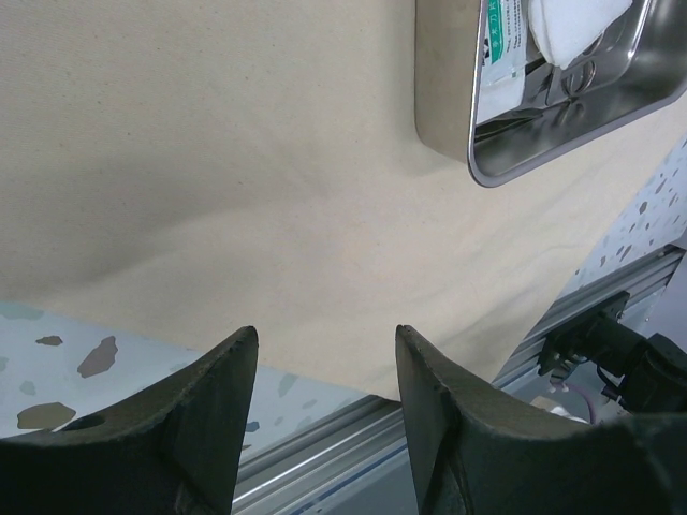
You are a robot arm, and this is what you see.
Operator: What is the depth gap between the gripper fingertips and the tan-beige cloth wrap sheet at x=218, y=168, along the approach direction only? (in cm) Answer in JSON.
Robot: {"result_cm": 6.6}
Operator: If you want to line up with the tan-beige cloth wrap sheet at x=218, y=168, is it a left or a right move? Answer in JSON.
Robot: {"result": "left"}
